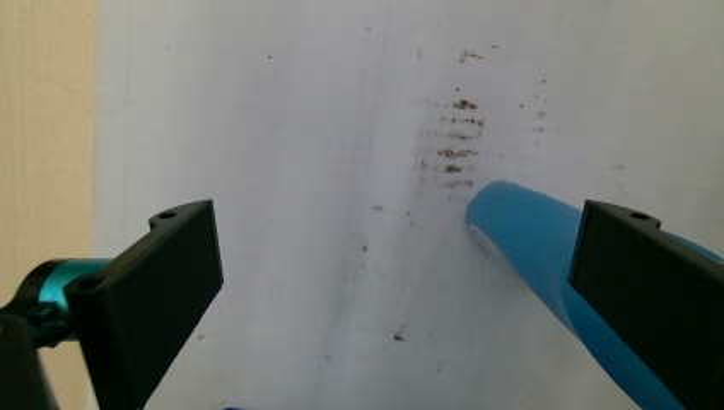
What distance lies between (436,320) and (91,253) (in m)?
0.27

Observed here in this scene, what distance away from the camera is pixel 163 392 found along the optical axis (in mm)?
301

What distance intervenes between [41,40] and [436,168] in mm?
293

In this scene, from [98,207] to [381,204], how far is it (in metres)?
0.21

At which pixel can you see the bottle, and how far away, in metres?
[528, 248], 0.176 metres

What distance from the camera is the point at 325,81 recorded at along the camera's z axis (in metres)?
0.26

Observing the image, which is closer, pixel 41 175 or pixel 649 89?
pixel 649 89

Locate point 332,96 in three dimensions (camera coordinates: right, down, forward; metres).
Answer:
(-0.021, -0.077, 0.261)

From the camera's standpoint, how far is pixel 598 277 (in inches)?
3.57

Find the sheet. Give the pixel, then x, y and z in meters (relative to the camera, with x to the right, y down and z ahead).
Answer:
(282, 128), at (-0.057, -0.055, 0.265)

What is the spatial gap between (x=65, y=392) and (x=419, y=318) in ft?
0.97

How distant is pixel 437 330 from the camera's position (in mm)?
286

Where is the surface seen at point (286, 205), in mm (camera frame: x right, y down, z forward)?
(-56, 0, 274)

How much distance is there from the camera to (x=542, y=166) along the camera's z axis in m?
0.26

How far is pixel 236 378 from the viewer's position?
0.30 metres

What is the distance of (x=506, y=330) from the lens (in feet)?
0.93

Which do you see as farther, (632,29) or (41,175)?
(41,175)

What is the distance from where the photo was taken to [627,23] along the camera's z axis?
0.25 meters
